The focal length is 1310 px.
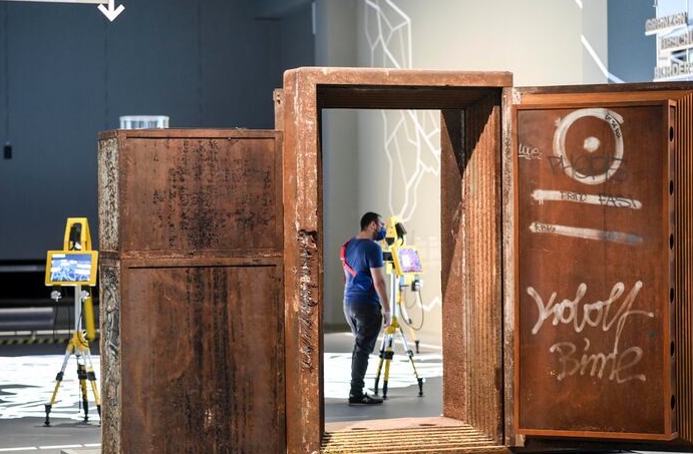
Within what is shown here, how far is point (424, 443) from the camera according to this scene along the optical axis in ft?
24.8

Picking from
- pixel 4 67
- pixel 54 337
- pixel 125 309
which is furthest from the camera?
pixel 4 67

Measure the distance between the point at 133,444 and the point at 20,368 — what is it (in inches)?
292

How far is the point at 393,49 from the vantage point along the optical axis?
1854cm

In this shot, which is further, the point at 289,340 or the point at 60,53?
the point at 60,53

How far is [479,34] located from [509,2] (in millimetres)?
745

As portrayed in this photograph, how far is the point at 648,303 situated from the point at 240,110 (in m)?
16.2

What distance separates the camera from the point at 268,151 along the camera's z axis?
24.7 ft

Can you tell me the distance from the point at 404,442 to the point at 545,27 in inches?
320

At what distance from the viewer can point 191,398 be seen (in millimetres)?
7394

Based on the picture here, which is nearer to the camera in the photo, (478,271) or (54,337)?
(478,271)

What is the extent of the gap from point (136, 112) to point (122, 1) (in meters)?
1.89

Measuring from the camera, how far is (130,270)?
7.34m

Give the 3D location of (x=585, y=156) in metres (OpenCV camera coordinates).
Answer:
(1.35, -0.40, 7.37)

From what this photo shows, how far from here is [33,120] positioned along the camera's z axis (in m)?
22.0

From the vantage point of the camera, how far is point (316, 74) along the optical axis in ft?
24.0

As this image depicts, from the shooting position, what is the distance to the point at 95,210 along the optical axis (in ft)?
74.6

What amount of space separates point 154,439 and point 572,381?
2.37 m

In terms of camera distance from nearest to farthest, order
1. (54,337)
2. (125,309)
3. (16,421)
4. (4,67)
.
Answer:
1. (125,309)
2. (16,421)
3. (54,337)
4. (4,67)

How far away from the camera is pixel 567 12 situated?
14.2 meters

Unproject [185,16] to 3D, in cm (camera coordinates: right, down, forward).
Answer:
(-276, -360, 2239)

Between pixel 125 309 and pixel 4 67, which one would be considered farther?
pixel 4 67

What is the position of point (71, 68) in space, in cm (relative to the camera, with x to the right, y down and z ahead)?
(-461, -266, 2202)
